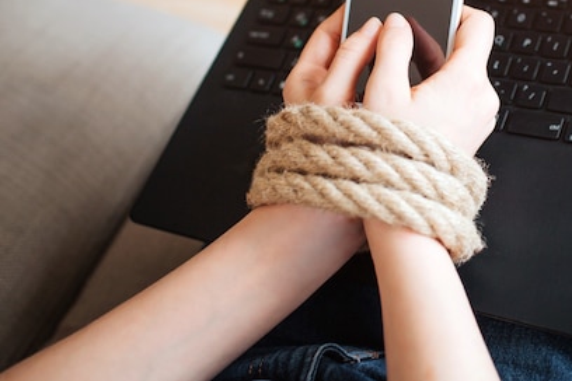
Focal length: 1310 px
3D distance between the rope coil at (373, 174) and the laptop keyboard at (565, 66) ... 202 mm
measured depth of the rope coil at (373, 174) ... 697 mm
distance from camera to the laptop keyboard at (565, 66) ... 851 mm
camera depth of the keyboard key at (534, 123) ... 836 mm
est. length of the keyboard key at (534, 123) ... 36 mm
